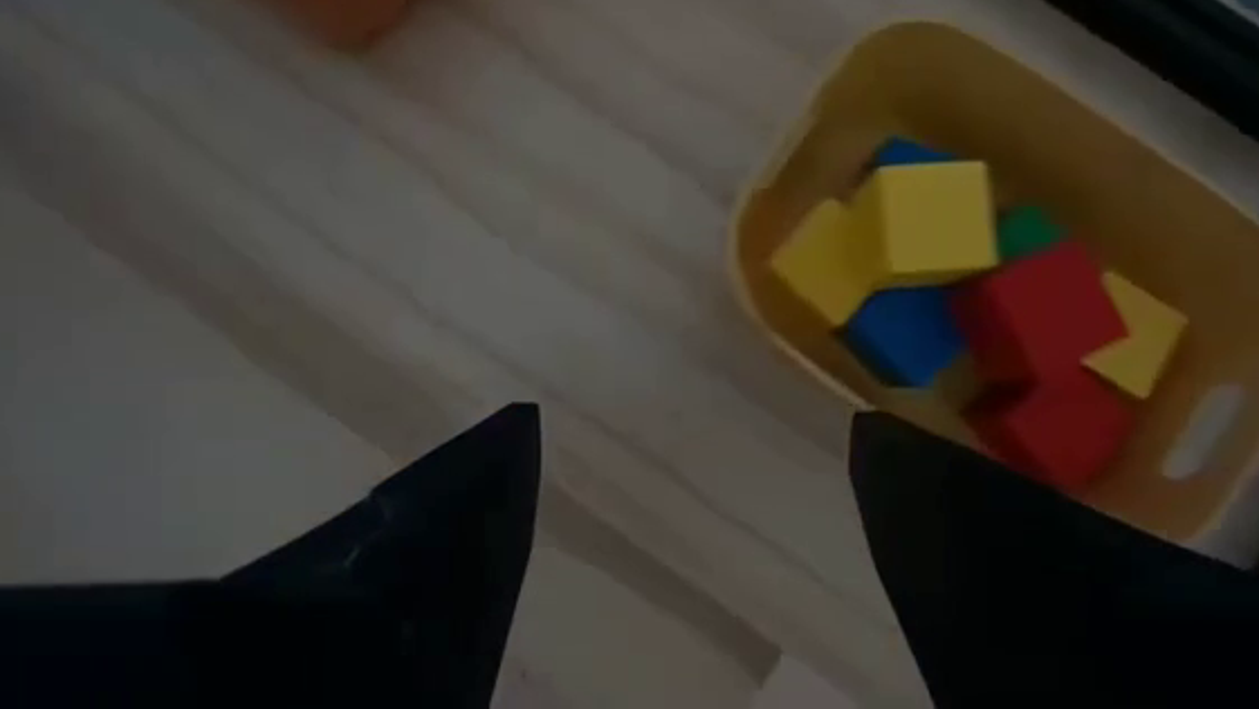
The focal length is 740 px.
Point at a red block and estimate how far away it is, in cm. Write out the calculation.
Position in the image: (1035, 312)
Opposite edges: (1015, 261), (1060, 371)
Size in the image = √((1060 - 1015)² + (371 - 261)²) = 119 px
Real size ≈ 3.3 cm
Depth = focal length · real size / size in the image = 740 · 3.3 / 119 = 20.5 cm
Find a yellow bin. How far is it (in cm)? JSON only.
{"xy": [925, 84], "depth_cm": 22.6}
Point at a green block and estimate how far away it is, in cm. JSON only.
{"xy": [1028, 234], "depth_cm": 22.7}
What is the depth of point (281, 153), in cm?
26.5
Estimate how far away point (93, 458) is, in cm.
25.6
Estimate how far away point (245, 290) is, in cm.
26.1
